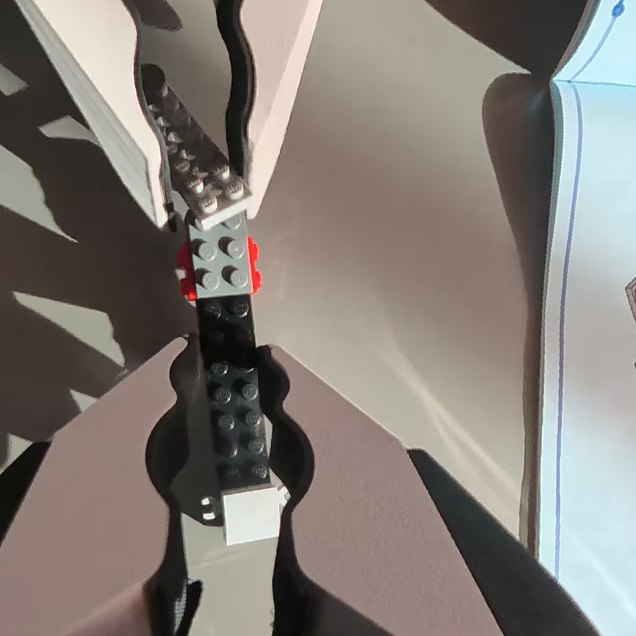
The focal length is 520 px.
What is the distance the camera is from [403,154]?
0.604 feet

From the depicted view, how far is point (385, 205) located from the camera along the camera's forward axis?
179mm

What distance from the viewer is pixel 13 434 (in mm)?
141

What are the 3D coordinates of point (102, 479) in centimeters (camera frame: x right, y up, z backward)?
(-3.7, -2.8, -7.9)

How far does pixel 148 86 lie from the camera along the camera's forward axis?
0.16 meters

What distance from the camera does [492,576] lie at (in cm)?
7.3

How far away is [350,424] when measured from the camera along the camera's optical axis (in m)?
0.10

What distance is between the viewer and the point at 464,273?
0.18 m

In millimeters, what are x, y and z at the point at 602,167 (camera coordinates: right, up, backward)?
(86, 44, -190)

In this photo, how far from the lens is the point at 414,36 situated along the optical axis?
7.59 inches
